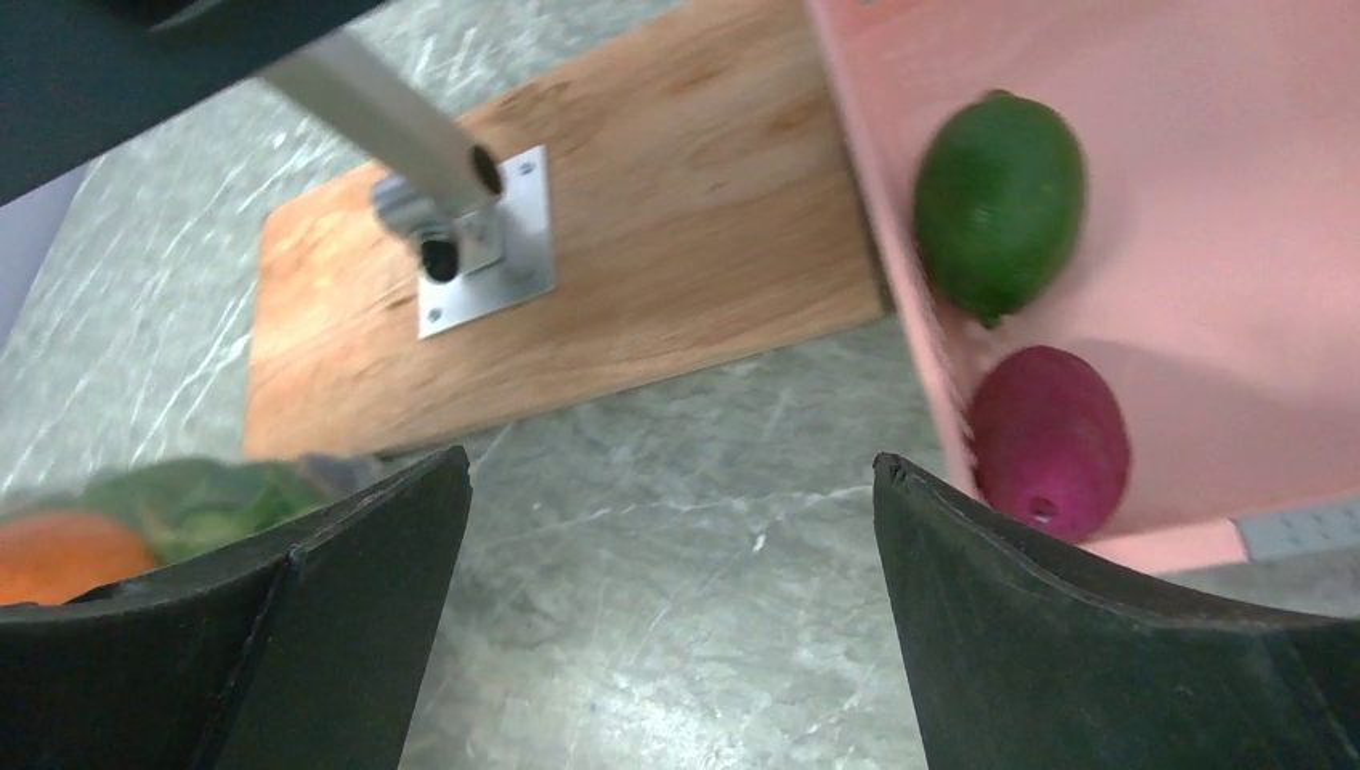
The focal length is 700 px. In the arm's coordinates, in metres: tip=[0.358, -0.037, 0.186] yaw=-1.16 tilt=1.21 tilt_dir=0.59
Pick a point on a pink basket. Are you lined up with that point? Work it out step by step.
Pink basket: pixel (1202, 303)
Going straight down, the gripper lands at: (852, 534)
Gap right in the picture ≈ 0.141 m
Gap up in the picture ≈ 0.081 m
Picture right, in the arm's axes = (cos(yaw), sin(yaw)) = (cos(-1.16), sin(-1.16)) = (0.399, -0.917)
Picture up, in the arm's axes = (-sin(yaw), cos(yaw)) = (0.917, 0.399)
Move = gap right × picture right + gap up × picture up = 0.141 × (0.399, -0.917) + 0.081 × (0.917, 0.399) = (0.131, -0.097) m
Goal = tip + move = (0.358, -0.037) + (0.131, -0.097) = (0.489, -0.134) m
Length of the move = √(0.131² + (-0.097)²) = 0.163 m
Lined up (within 0.02 m)? 0.163 ≥ 0.02, so no
